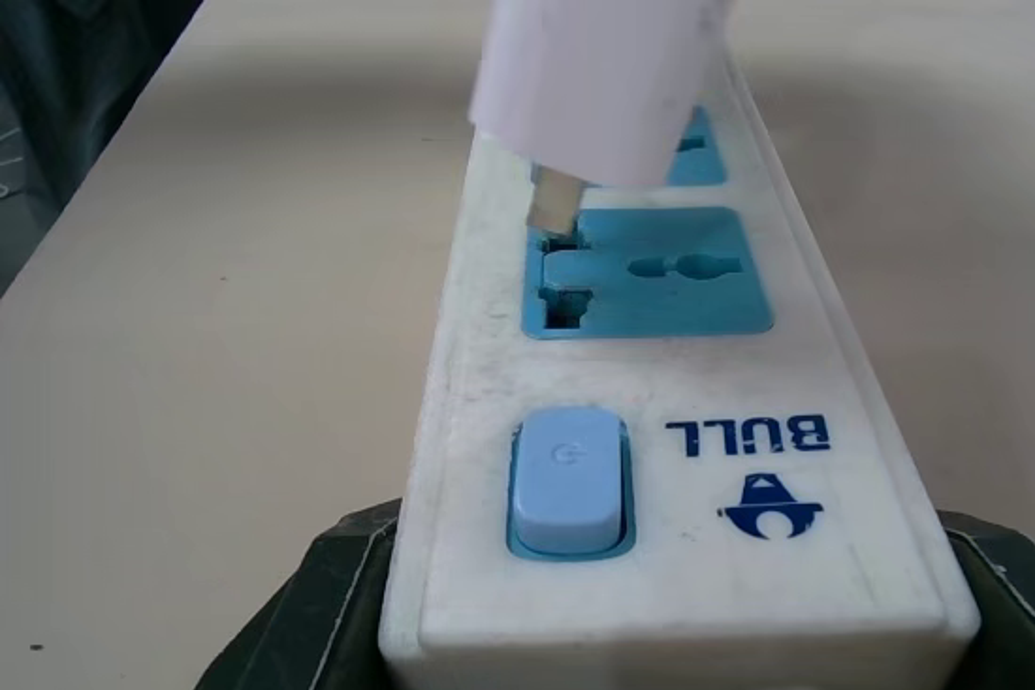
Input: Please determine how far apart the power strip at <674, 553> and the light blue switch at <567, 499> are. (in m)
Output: 0.011 m.
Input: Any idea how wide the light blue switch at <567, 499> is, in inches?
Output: 0.4 in.
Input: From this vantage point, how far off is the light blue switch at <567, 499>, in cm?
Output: 7.0 cm.
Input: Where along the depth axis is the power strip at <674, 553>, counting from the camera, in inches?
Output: 2.7 in.
